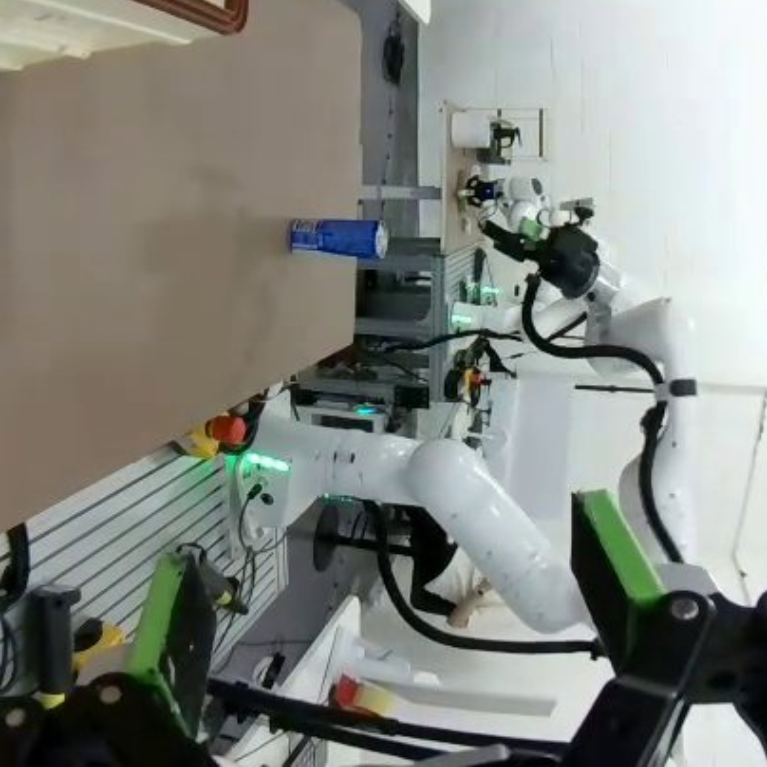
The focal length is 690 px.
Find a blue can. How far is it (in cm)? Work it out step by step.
Location: (325, 236)
Edge pixels: (290, 236), (387, 240)
Size in the image = √((387 − 290)² + (240 − 236)²) = 97 px
Real size ≈ 13.6 cm
Distance from the camera = focal length × real size ÷ size in the image = 690 × 13.6 ÷ 97 = 96.7 cm
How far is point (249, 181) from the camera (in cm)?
83.4
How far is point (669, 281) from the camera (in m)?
3.943
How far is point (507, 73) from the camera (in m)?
4.146
